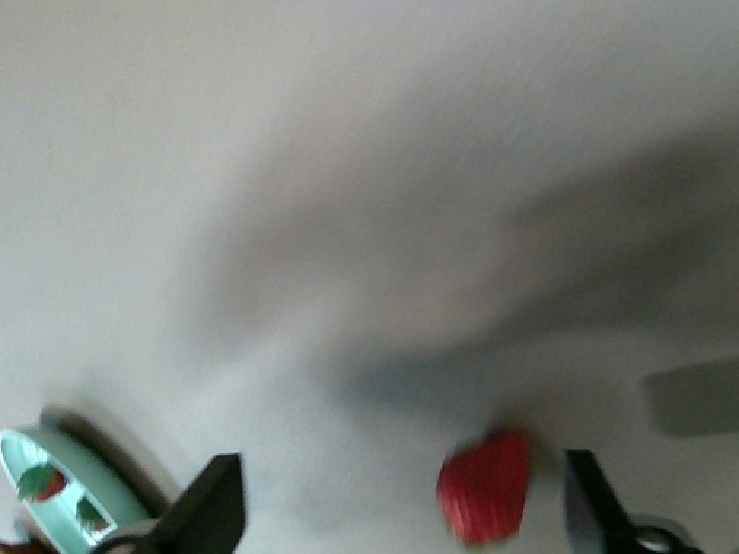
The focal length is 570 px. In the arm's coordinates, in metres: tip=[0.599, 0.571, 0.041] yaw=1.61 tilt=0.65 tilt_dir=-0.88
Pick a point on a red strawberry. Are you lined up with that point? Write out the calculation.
Red strawberry: at (486, 478)
Spot straight below the gripper: (465, 391)
Error right in the image ≈ 0.019 m
Error up in the image ≈ -0.011 m
Image right, in the arm's axes = (cos(yaw), sin(yaw)) = (cos(1.61), sin(1.61)) = (-0.039, 0.999)
Image up, in the arm's axes = (-sin(yaw), cos(yaw)) = (-0.999, -0.039)
Move = error right × image right + error up × image up = 0.019 × (-0.039, 0.999) + (-0.011) × (-0.999, -0.039) = (0.010, 0.019) m
Goal = tip + move = (0.599, 0.571) + (0.010, 0.019) = (0.609, 0.590) m
Length of the move = √(0.010² + 0.019²) = 0.021 m
Lined up (within 0.02 m)? 0.021 ≥ 0.02, so no
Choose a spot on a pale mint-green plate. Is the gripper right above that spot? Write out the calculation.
Pale mint-green plate: at (120, 510)
Spot straight below the gripper: (465, 391)
Error right in the image ≈ -0.245 m
Error up in the image ≈ -0.194 m
Image right, in the arm's axes = (cos(yaw), sin(yaw)) = (cos(1.61), sin(1.61)) = (-0.039, 0.999)
Image up, in the arm's axes = (-sin(yaw), cos(yaw)) = (-0.999, -0.039)
Move = error right × image right + error up × image up = -0.245 × (-0.039, 0.999) + (-0.194) × (-0.999, -0.039) = (0.203, -0.237) m
Goal = tip + move = (0.599, 0.571) + (0.203, -0.237) = (0.802, 0.334) m
Length of the move = √(0.203² + (-0.237)²) = 0.312 m
Lined up (within 0.02 m)? 0.312 ≥ 0.02, so no
